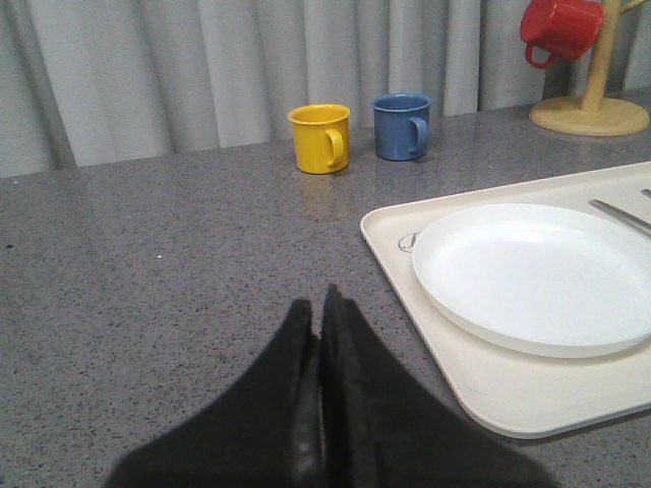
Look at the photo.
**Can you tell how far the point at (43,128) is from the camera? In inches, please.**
26.5in

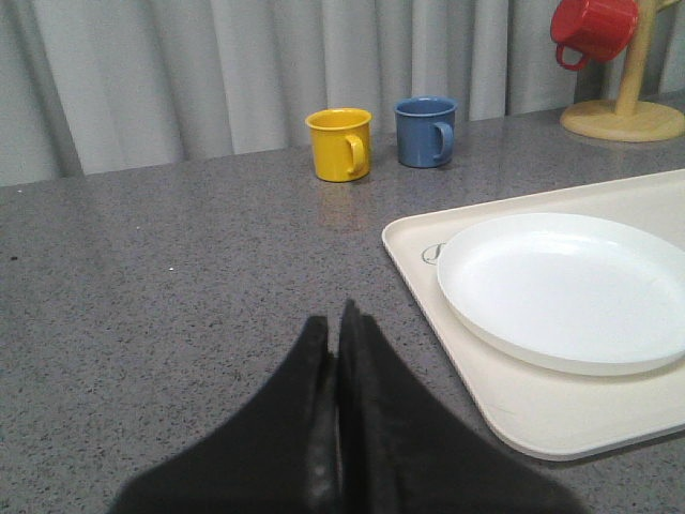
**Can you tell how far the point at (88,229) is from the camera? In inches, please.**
21.7in

